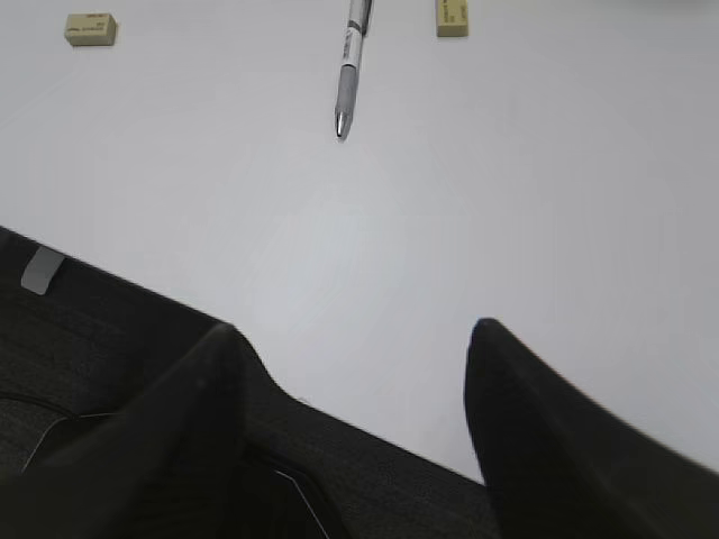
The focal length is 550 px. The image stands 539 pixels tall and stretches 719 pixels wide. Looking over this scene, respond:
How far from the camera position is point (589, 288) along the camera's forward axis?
33.0 cm

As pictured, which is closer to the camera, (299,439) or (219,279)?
(219,279)

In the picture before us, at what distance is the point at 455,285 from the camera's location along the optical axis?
0.334 metres

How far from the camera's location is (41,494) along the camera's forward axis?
64 millimetres

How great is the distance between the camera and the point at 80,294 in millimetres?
1076

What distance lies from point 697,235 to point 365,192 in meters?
0.205

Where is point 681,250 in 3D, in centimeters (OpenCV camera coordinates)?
(19.3, 0.1, 33.6)

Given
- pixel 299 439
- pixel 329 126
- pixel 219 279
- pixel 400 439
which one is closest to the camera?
pixel 400 439

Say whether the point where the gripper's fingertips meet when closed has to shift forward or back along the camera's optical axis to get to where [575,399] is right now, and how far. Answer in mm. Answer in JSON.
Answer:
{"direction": "back", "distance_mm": 35}

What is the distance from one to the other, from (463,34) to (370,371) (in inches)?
9.85

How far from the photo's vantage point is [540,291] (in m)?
0.331

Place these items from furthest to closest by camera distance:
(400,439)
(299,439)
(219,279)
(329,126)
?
(299,439), (329,126), (219,279), (400,439)

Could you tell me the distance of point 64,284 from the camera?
1.084 m

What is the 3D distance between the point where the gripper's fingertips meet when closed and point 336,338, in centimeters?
20.7

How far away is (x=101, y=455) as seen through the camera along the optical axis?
0.073 m

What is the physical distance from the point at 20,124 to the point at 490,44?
0.337 metres

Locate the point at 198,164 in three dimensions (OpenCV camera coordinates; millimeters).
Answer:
(-110, -57, 372)

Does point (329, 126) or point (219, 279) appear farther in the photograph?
point (329, 126)

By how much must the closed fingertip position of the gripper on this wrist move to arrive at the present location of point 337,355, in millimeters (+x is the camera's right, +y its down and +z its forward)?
(-13, 37, 202)

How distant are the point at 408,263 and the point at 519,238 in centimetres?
7.1

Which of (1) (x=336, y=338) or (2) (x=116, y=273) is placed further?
(2) (x=116, y=273)

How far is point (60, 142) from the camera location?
0.383m

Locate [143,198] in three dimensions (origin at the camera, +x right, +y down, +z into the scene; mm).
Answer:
(-144, -33, 365)

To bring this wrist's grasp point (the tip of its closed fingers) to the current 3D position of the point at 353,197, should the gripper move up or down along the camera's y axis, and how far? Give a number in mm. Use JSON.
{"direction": "up", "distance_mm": 59}

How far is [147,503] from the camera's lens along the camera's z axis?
6.9 centimetres

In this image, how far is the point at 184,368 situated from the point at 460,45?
36.0 centimetres

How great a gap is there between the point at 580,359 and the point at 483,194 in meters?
0.115
